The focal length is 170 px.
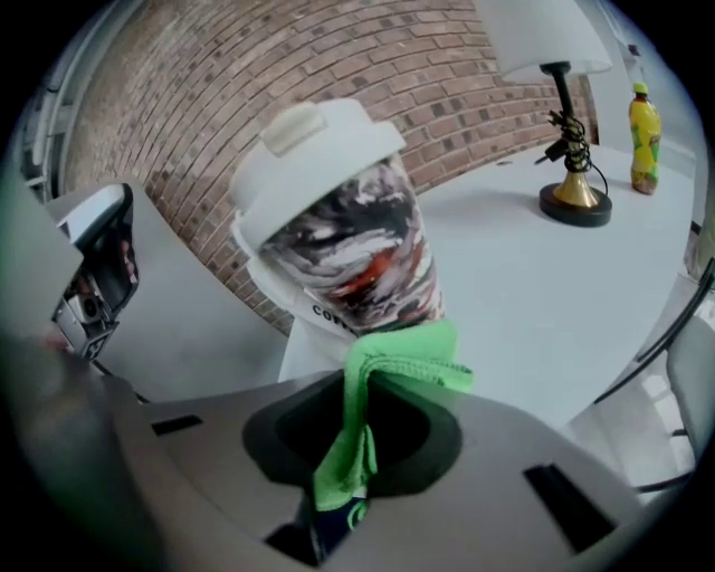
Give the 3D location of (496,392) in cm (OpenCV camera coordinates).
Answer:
(10.9, 8.5, 9.8)

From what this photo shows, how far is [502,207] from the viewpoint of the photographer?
0.247 meters

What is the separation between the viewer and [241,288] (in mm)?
666

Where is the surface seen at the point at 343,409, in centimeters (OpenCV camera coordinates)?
(-1.1, 8.1, 9.5)

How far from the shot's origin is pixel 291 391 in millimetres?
67

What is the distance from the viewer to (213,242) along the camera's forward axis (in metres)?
0.533

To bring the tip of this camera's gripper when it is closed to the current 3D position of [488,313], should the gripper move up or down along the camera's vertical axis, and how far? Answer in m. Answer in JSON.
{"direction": "up", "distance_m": 0.025}

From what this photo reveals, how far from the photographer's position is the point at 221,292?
55.5 cm

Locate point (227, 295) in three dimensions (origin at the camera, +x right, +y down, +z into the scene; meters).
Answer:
(-0.537, 0.039, 0.575)

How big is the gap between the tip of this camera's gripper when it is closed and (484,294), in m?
0.164

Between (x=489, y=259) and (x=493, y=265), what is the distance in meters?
0.012

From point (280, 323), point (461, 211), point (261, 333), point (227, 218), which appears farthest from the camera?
point (280, 323)

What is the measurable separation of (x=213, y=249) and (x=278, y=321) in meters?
0.448

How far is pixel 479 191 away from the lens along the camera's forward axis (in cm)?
33.2

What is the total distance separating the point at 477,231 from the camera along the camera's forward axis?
9.38 inches

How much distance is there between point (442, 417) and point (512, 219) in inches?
12.51

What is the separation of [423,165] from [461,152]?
0.522ft

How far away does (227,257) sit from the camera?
576mm

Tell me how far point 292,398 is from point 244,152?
0.658m

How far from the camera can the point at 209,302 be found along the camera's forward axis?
0.488m

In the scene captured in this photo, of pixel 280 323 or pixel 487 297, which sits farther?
pixel 280 323

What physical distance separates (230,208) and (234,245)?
0.470 ft

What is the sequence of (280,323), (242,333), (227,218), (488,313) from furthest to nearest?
(280,323) > (242,333) > (227,218) > (488,313)

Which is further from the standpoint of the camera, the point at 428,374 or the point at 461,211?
the point at 461,211

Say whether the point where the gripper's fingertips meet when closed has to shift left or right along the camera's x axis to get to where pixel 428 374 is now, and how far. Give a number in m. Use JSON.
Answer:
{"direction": "right", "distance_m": 0.051}

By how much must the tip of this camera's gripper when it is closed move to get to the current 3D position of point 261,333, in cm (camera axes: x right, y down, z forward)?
(-42.1, 15.4, 55.0)

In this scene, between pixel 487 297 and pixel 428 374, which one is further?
pixel 487 297
